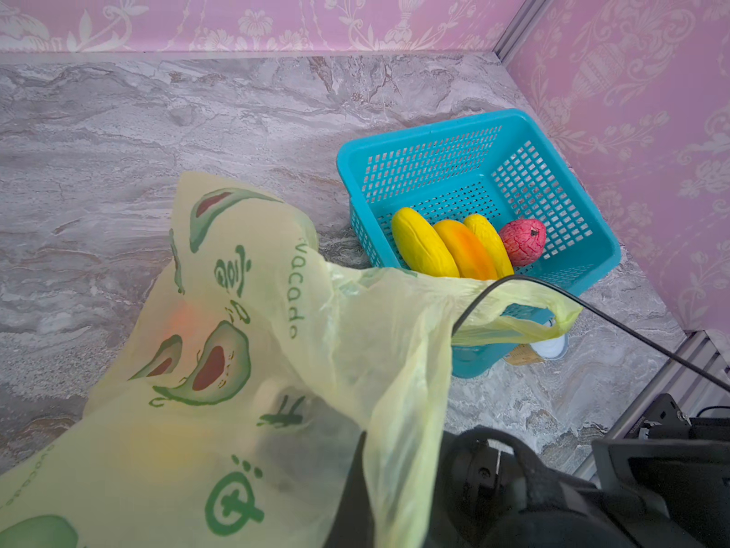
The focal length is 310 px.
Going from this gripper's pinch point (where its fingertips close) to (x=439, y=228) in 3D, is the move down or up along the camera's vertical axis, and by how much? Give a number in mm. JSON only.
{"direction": "up", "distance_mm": 109}

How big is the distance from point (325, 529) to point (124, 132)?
1.479ft

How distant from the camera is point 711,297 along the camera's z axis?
56.2 centimetres

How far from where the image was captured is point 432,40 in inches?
25.13

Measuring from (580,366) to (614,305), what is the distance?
158mm

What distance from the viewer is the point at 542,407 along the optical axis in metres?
0.415

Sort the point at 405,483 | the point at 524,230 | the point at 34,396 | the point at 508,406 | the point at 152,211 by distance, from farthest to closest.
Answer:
the point at 524,230 > the point at 508,406 > the point at 152,211 > the point at 34,396 > the point at 405,483

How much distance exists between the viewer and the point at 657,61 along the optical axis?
53.2cm

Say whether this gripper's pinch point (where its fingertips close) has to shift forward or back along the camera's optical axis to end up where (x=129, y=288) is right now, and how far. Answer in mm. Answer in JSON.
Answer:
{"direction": "forward", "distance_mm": 227}

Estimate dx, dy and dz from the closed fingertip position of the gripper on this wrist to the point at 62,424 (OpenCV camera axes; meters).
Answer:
(-0.258, 0.069, 0.178)

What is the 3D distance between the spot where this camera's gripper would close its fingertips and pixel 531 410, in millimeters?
403

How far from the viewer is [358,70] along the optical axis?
0.544m

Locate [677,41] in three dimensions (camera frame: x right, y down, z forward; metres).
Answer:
(0.544, -0.377, 0.502)

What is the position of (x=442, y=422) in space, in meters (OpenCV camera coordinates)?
(0.022, 0.040, 0.089)

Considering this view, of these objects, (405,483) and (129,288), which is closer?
(405,483)

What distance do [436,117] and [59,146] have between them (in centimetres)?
53.3

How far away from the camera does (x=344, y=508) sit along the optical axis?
0.066 meters

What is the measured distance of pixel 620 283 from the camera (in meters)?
0.558

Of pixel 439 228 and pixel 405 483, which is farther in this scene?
pixel 439 228

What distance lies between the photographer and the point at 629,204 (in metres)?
0.629

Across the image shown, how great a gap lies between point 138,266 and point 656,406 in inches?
28.91

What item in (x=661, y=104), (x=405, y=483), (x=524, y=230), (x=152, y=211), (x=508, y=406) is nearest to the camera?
(x=405, y=483)

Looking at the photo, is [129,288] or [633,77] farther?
[633,77]

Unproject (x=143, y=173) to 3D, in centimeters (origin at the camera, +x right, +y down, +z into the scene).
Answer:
(-25.7, -10.9, 36.7)

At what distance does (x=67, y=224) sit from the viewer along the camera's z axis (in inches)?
12.82

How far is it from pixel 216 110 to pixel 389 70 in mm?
325

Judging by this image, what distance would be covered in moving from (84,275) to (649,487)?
0.454 metres
